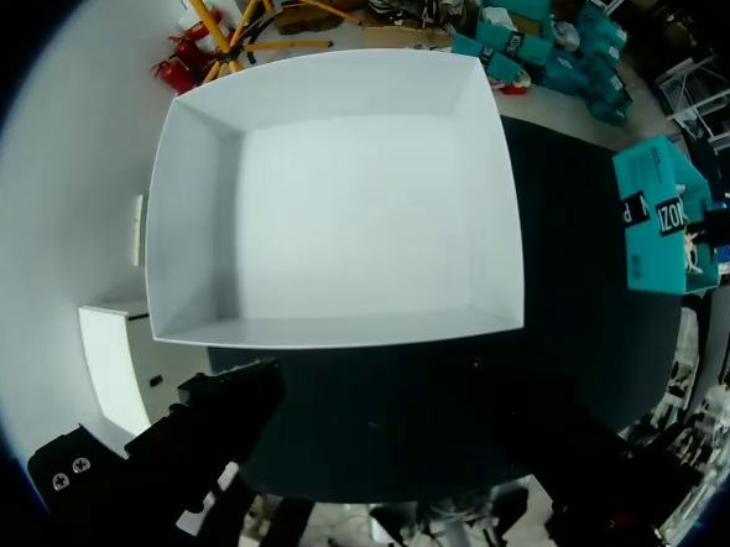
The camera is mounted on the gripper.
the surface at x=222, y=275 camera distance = 13.8 in
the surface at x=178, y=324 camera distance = 10.4 in
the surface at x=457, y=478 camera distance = 13.6 in
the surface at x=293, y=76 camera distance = 9.2 in
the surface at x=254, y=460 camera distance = 14.0 in
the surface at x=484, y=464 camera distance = 13.5 in
